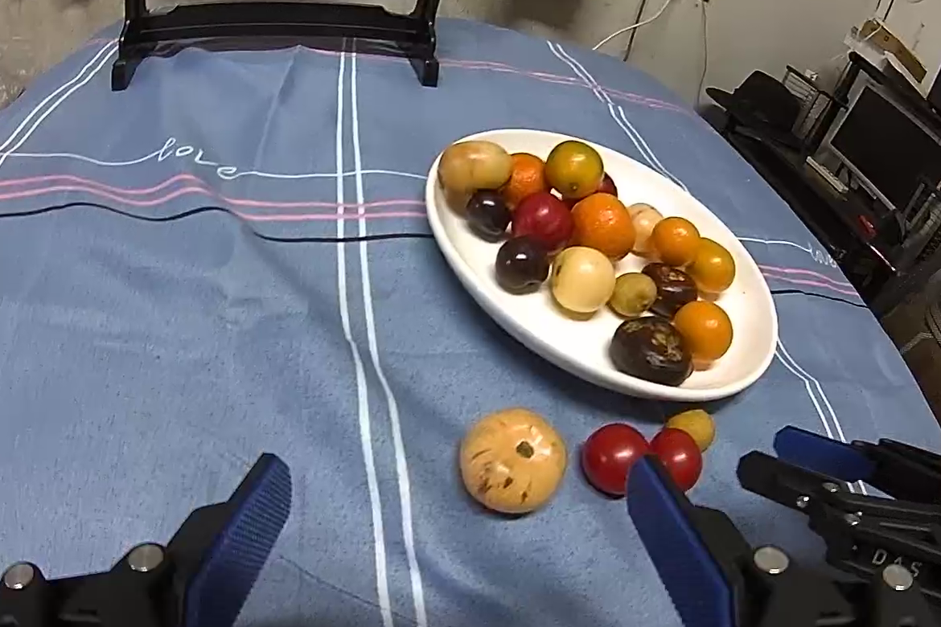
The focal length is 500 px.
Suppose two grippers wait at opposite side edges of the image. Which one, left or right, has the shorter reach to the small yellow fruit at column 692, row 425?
right
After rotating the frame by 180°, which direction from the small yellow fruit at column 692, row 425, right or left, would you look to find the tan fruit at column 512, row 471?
right
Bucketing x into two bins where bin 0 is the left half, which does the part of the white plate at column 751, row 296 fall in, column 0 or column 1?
column 1
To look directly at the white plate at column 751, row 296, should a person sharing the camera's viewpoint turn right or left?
right
